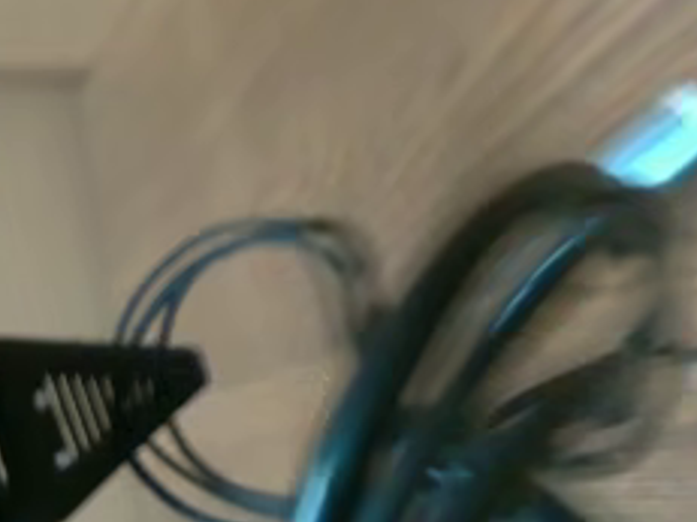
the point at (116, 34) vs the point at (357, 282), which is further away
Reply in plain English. I think the point at (116, 34).
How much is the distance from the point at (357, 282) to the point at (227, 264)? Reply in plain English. approx 7.6 inches
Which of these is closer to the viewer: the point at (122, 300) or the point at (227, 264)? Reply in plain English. The point at (227, 264), I think.
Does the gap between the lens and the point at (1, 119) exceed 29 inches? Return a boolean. True
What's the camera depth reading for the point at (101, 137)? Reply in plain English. 40.3 inches or so.
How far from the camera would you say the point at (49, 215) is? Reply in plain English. The depth is 42.1 inches.
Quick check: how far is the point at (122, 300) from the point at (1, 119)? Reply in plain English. Around 10.1 inches, point to point.
